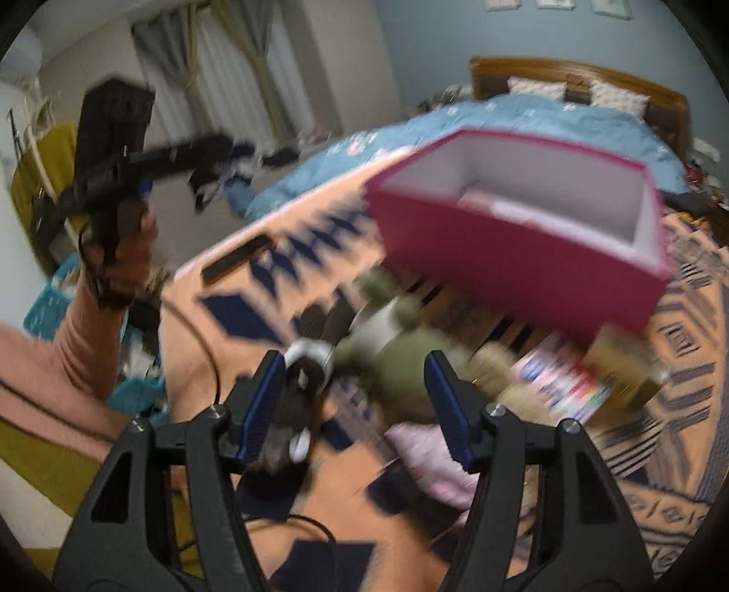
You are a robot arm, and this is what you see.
What distance separates the surface at (334, 270) from the surface at (499, 501)? 0.32 m
how far between the surface at (230, 323) and the surface at (359, 69) 2.72 m
Is distance camera to the surface at (359, 69) smaller than 3.9 m? Answer yes or no. Yes
From the surface at (508, 84), how far is the surface at (478, 94)? 0.35 m
Less than 0.027 m between the lens and the surface at (499, 501)? Answer yes or no. No
The surface at (185, 76) — depth? 1.48 m
The surface at (334, 270) or the surface at (478, 94), farther from camera? The surface at (478, 94)
